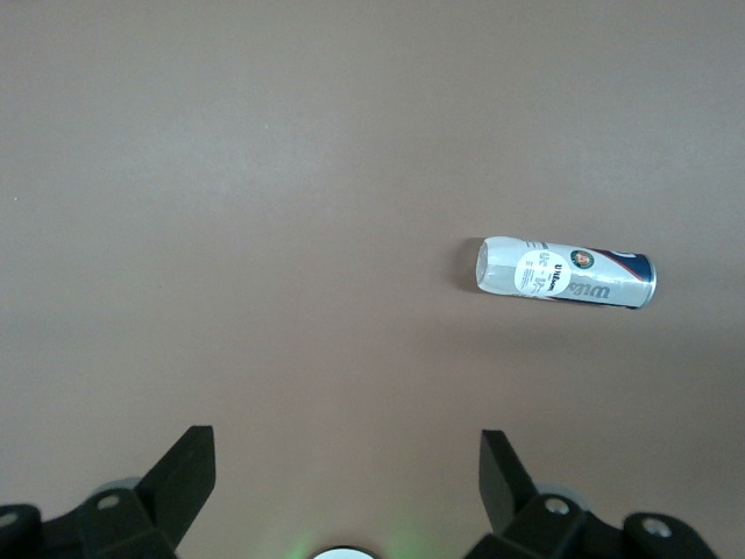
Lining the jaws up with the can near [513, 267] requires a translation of 180 mm to the right and 49 mm up.
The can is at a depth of 558 mm.
